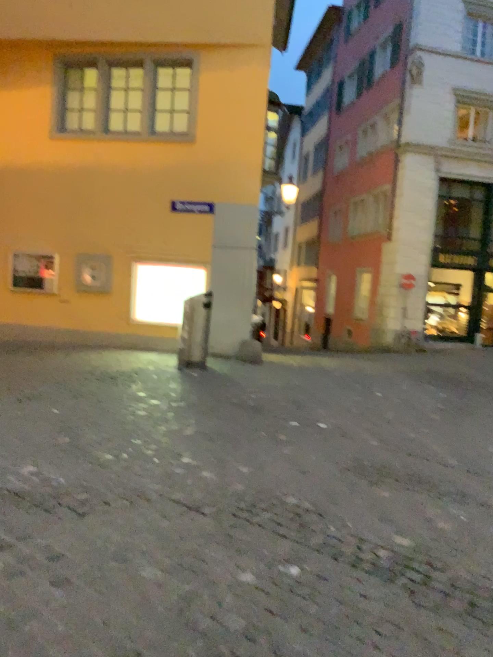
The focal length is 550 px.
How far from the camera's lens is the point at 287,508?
3.23 metres

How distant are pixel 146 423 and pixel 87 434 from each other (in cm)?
58

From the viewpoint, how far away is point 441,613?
7.38 feet

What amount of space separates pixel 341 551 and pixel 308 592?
0.44 meters

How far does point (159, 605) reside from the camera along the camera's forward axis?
7.14ft

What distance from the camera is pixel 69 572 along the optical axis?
94.3 inches

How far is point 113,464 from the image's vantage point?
3801mm

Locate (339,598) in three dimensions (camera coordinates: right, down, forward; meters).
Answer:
(0.39, 1.17, 2.31)

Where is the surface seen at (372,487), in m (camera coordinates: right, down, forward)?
(0.85, 1.12, 3.67)

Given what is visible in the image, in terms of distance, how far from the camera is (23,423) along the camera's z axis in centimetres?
463

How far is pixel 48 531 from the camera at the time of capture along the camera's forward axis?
2.77 metres

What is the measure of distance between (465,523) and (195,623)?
1849mm

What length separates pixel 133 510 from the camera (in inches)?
121

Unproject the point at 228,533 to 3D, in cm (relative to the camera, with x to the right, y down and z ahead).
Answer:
(-9, 111, 285)

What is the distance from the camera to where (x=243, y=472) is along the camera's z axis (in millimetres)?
3811
